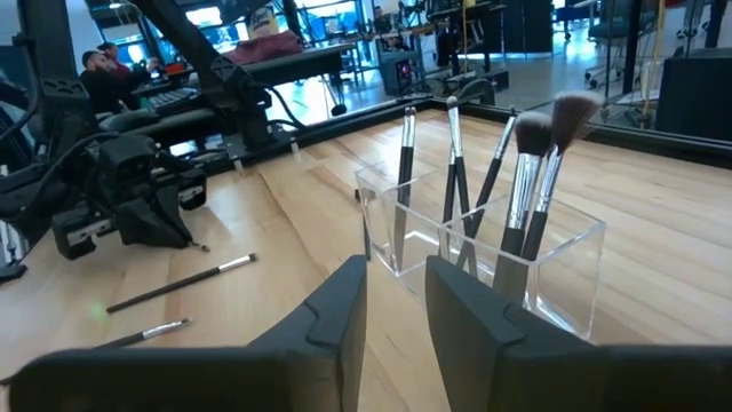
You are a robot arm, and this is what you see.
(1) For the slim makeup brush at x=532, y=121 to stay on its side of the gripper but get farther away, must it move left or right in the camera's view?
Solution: right
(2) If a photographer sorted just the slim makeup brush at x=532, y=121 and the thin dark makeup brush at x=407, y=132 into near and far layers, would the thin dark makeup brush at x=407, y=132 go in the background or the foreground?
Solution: the background
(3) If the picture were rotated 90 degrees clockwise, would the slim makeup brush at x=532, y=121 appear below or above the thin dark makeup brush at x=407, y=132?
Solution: below
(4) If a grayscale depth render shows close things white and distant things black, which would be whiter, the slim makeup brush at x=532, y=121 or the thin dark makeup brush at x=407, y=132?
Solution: the slim makeup brush
